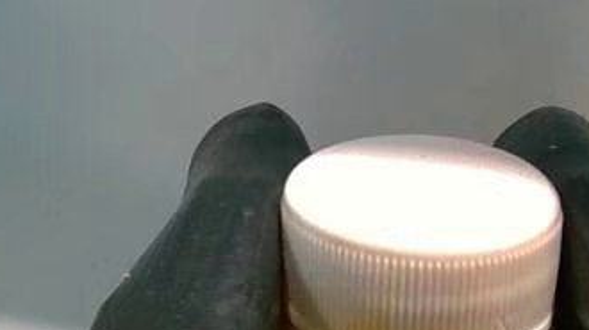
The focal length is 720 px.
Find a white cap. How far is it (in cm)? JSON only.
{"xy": [422, 238], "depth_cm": 6.2}
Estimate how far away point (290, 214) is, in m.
0.066
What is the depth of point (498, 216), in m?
0.065
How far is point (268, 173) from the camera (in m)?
0.075
